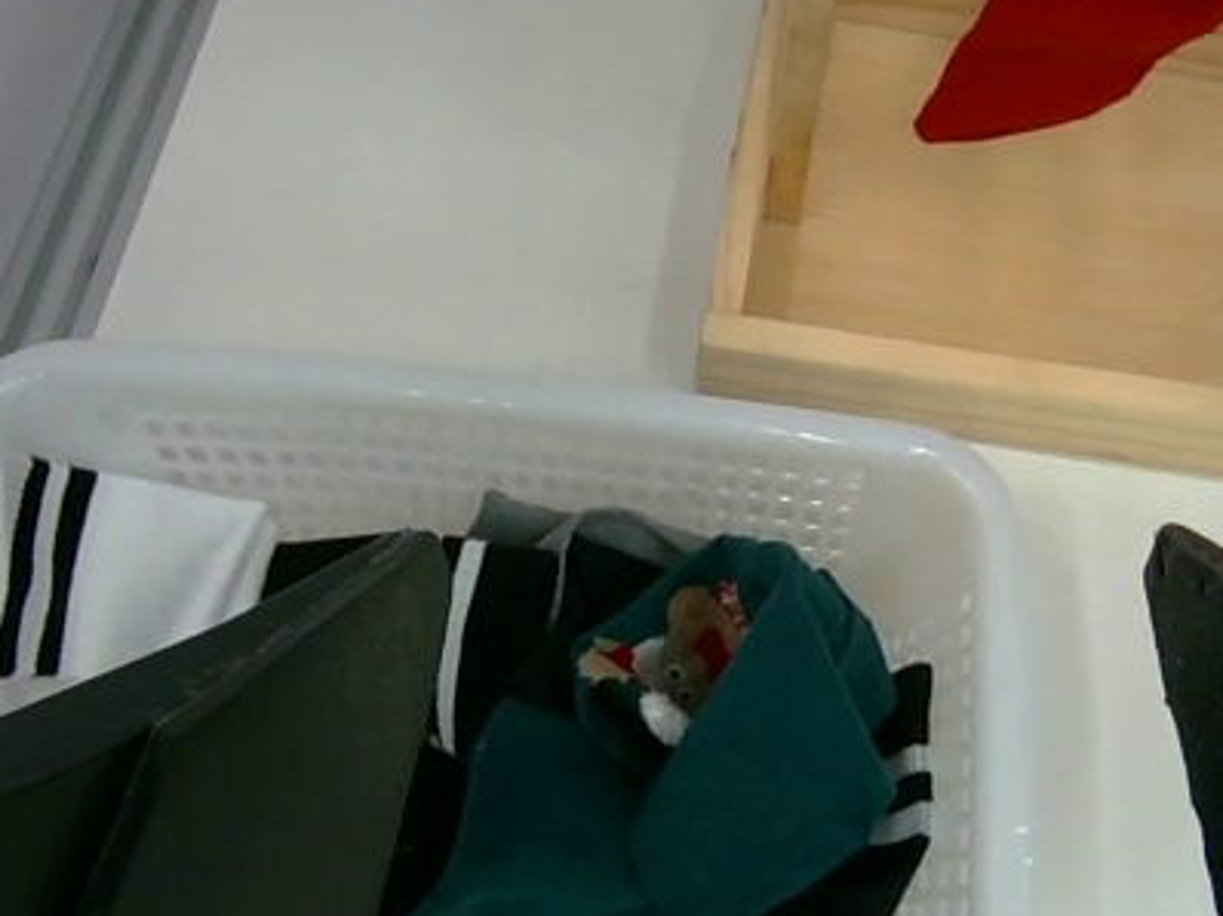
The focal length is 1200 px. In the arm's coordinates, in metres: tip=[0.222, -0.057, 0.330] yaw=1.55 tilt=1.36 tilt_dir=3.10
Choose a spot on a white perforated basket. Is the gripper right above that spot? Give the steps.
White perforated basket: pixel (348, 447)
Spot straight below the gripper: (728, 832)
Offset right in the picture ≈ -0.133 m
Offset up in the picture ≈ 0.124 m
Picture right, in the arm's axes = (cos(yaw), sin(yaw)) = (cos(1.55), sin(1.55)) = (0.021, 1.000)
Picture up, in the arm's axes = (-sin(yaw), cos(yaw)) = (-1.000, 0.021)
Move = offset right * picture right + offset up * picture up = -0.133 * (0.021, 1.000) + 0.124 * (-1.000, 0.021) = (-0.127, -0.130) m
Goal = tip + move = (0.222, -0.057) + (-0.127, -0.130) = (0.095, -0.187) m
Distance to move = sqrt((-0.127)^2 + (-0.130)^2) = 0.182 m
Lined up (within 0.02 m)? 0.182 >= 0.02, so no
